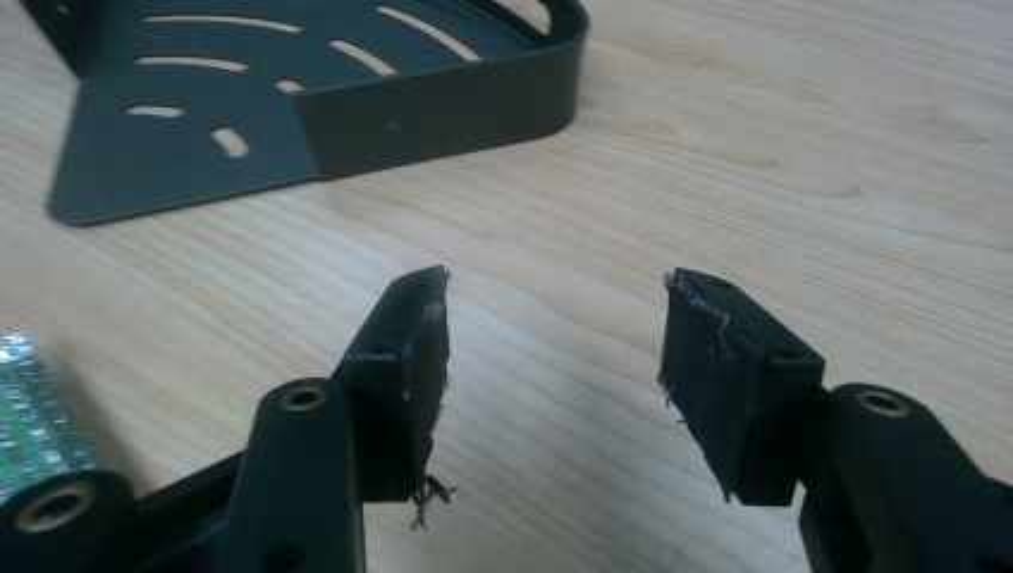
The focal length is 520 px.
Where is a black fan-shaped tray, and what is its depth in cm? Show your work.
Position in the image: (247, 96)
Opposite edges: (75, 112), (572, 112)
Apparent size = 572 − 75 = 497 px
Physical size ≈ 22.2 cm
Distance from the camera = focal length × physical size / apparent size = 520 × 22.2 / 497 = 23.2 cm
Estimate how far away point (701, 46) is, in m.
0.27
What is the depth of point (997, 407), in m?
0.16
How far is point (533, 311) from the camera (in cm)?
17.6
